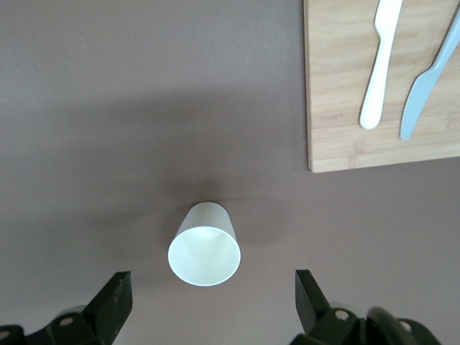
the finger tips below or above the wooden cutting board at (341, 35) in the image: Below.
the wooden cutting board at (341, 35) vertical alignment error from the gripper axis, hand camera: 18.8 centimeters up.
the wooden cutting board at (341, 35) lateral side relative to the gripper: Right.
